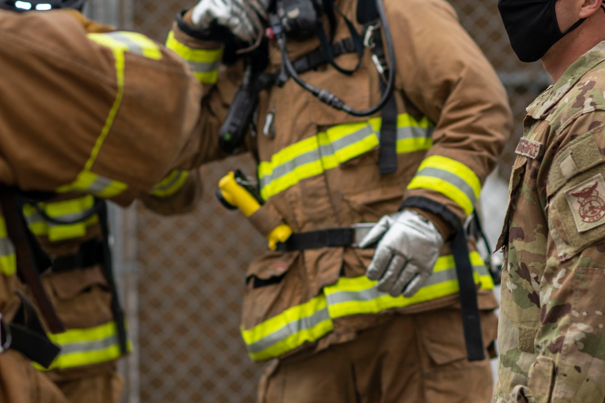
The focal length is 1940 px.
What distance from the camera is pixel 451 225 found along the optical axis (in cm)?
531

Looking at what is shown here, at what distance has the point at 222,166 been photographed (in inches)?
374

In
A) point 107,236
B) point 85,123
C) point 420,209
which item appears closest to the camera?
point 85,123

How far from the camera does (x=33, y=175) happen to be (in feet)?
11.6

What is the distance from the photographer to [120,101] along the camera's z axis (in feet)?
11.8

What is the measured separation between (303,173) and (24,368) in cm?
211

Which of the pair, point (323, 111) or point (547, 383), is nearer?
point (547, 383)

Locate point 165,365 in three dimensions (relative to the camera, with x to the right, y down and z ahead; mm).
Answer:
(-681, 816, 9685)

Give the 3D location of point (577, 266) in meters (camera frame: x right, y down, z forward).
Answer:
(0.51, 0.12, 3.57)

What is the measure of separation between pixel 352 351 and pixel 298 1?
1.06 meters

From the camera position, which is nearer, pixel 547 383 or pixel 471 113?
pixel 547 383

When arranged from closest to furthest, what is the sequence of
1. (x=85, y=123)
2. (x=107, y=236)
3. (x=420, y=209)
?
1. (x=85, y=123)
2. (x=420, y=209)
3. (x=107, y=236)

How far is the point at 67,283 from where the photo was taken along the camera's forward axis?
6499mm

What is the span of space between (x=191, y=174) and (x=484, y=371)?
167 cm

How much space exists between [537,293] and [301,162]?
1.96 m

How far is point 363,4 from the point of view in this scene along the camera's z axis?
5.97 metres

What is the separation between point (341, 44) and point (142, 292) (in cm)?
403

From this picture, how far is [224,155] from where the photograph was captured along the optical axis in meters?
6.50

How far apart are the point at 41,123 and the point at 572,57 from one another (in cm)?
129

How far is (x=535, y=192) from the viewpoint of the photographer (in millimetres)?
3932

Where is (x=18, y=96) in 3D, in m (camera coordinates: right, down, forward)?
(-0.50, -0.18, 3.42)

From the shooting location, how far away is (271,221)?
5.87m

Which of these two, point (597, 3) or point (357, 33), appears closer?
point (597, 3)
